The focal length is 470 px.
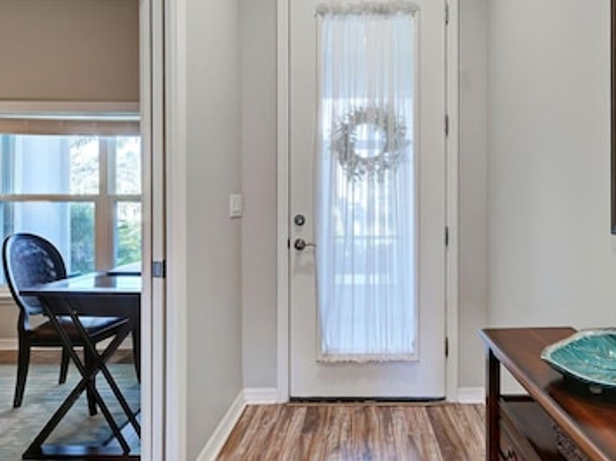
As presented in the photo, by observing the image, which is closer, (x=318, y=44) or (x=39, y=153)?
(x=318, y=44)

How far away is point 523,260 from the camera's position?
2.06m

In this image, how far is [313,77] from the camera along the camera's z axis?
2.65 meters

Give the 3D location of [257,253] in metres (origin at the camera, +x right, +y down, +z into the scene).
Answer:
(-0.27, 0.13, 2.77)

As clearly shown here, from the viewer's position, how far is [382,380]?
2752mm

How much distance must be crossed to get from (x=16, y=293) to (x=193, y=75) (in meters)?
1.54

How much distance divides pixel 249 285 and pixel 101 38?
2.41 meters

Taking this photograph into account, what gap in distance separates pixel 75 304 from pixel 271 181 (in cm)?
113

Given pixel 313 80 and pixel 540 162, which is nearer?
pixel 540 162

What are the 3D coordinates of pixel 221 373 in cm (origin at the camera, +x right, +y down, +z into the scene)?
(-40, 69, 242)

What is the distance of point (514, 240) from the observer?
216 centimetres

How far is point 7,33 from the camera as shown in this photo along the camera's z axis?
3874 mm

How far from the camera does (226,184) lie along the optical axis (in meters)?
2.44

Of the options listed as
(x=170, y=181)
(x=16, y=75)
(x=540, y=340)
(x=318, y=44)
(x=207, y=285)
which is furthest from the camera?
(x=16, y=75)

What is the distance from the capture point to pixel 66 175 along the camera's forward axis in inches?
159

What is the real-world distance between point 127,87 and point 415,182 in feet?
8.03

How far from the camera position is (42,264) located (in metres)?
3.04

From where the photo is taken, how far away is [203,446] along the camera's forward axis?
217cm

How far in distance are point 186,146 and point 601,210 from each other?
4.91 feet

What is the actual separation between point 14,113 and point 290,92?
8.15 ft

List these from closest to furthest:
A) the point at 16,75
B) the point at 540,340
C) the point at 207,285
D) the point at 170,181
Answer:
the point at 540,340 < the point at 170,181 < the point at 207,285 < the point at 16,75

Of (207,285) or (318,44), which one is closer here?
(207,285)

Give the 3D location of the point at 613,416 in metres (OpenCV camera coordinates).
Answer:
(0.58, 0.35, 0.86)
